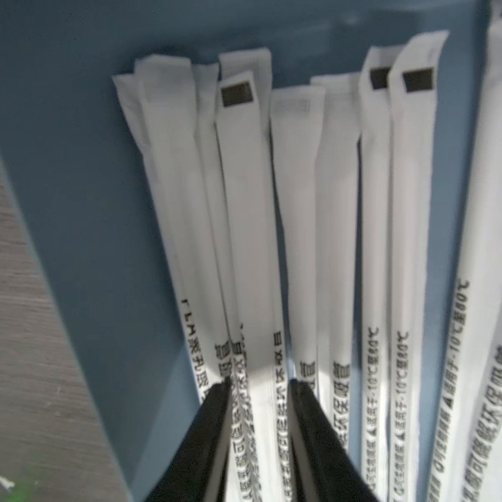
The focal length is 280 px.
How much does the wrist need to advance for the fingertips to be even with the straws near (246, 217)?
1.3cm
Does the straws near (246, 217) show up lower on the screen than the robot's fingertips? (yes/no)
no
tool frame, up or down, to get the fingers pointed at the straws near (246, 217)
up
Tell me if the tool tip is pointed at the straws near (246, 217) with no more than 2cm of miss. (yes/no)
no
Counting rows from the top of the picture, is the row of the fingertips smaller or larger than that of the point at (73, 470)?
smaller
